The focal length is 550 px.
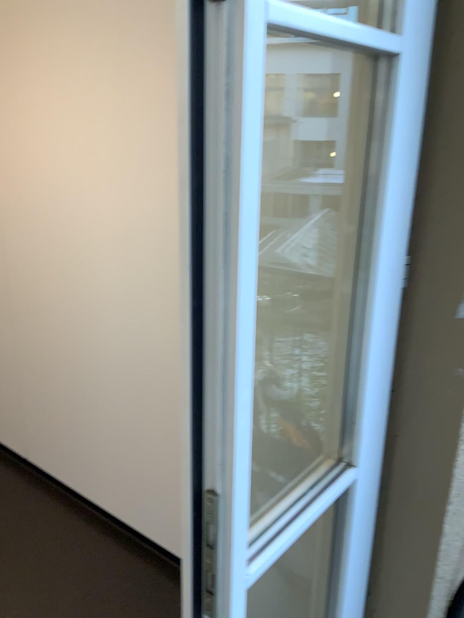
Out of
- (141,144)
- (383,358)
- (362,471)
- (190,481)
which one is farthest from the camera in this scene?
(141,144)

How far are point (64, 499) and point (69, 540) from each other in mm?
270

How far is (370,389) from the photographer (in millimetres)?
1139

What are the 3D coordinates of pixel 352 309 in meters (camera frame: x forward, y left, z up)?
(1.04, -0.23, 0.00)

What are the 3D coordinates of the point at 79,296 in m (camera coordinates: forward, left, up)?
(2.02, 0.56, 0.05)

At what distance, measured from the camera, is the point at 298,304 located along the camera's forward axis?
1.38 meters

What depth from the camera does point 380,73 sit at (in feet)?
2.92

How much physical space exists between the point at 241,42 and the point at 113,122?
1198 millimetres

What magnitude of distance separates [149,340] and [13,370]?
3.20ft

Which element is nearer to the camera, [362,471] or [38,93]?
[362,471]

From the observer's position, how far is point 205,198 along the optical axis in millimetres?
638

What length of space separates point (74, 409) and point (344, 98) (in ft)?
5.63

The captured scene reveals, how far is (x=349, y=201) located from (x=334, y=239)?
0.20 m

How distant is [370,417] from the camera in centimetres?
117

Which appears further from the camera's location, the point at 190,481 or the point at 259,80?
the point at 190,481

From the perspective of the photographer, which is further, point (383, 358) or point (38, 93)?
point (38, 93)

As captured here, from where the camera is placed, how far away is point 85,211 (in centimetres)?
188

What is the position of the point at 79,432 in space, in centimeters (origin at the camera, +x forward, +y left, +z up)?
(225, 62, -51)

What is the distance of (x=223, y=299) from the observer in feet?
2.22

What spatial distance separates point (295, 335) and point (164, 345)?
0.54 m

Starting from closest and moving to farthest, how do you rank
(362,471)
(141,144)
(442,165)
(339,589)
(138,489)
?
(442,165) < (362,471) < (339,589) < (141,144) < (138,489)

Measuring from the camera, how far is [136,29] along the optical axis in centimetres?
154

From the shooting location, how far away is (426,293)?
1.10 meters
